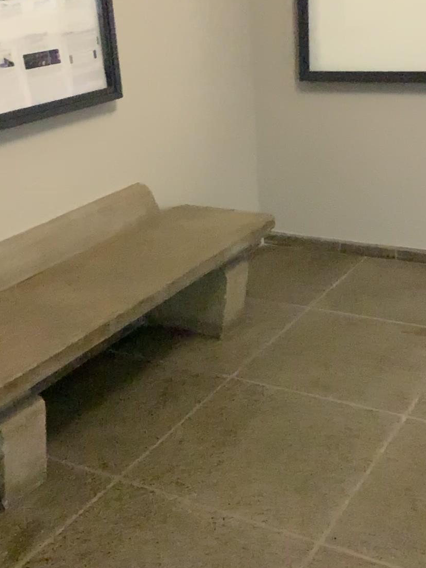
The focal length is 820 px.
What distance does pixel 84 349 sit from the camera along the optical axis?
2.49 meters

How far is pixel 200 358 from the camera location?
324cm

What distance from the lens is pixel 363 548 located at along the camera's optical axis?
216cm

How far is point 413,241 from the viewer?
13.2ft

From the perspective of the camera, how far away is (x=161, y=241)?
317 centimetres

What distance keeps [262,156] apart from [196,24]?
0.86 meters

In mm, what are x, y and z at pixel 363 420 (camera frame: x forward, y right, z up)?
(2735, 501, -453)

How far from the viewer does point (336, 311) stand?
3.54m

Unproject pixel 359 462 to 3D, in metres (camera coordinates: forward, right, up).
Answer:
(2.51, 0.45, -0.55)

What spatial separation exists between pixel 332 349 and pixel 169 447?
85cm

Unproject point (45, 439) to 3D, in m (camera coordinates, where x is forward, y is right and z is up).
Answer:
(2.76, -0.56, -0.52)

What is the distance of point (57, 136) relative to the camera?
9.95 ft

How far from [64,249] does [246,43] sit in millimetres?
1660

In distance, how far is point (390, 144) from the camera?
3.90 m

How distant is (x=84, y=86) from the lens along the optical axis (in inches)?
123
